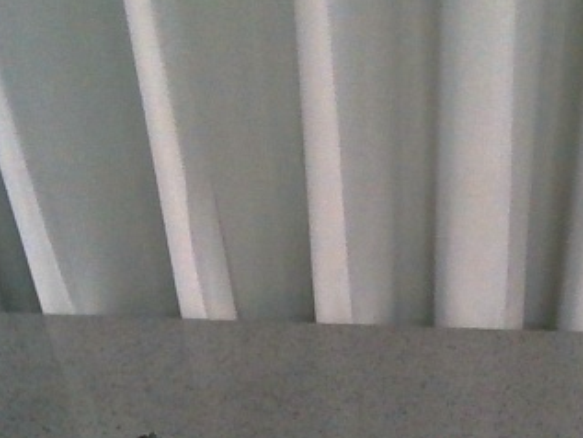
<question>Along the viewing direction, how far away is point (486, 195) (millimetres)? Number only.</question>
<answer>580</answer>
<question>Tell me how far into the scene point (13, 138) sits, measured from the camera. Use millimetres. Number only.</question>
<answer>623</answer>
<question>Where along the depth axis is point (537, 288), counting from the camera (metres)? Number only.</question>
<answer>0.637</answer>
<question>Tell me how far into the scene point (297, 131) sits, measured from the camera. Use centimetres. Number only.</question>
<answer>62.8</answer>
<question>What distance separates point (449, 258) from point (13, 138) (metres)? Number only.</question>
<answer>0.367</answer>
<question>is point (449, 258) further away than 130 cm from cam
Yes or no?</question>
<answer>no</answer>
